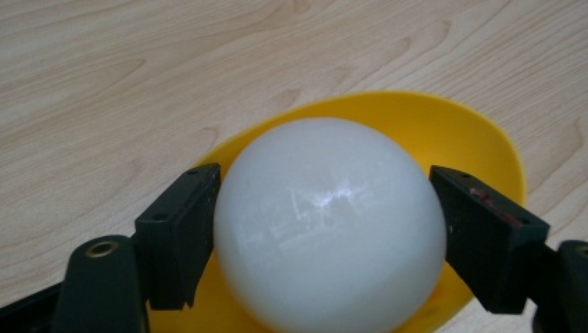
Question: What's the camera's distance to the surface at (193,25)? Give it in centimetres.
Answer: It's roughly 18.8 cm from the lens.

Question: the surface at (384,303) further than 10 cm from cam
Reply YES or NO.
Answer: NO.

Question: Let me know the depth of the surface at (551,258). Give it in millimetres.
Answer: Around 63 mm.

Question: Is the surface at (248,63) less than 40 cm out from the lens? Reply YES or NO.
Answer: YES.

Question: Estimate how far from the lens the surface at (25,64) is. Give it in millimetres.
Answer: That's 170 mm.

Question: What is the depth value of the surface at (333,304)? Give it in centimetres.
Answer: About 6.4 cm.

